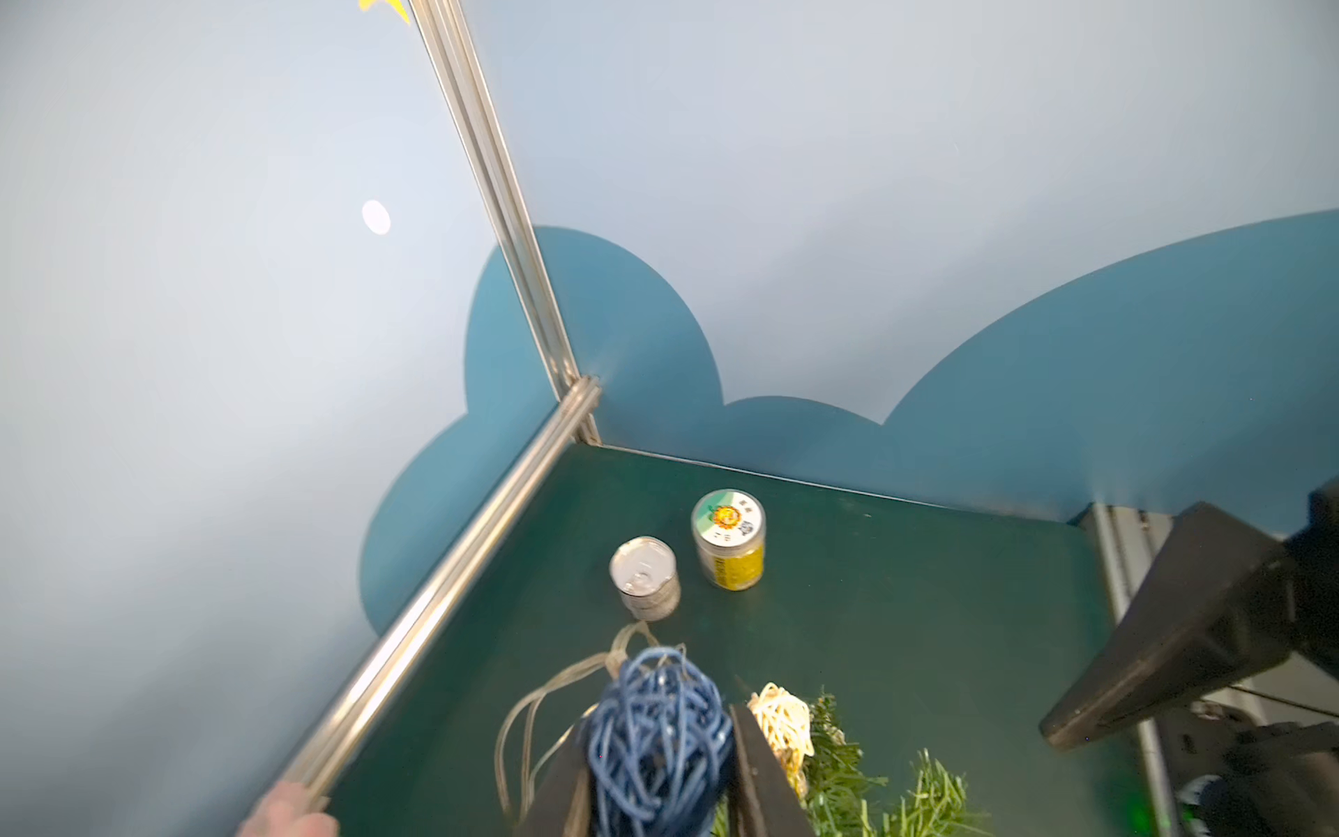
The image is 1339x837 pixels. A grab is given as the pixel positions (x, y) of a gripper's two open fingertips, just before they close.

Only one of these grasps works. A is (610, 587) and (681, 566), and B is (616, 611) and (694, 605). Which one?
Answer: A

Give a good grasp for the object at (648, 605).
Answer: [[610, 592], [683, 568]]

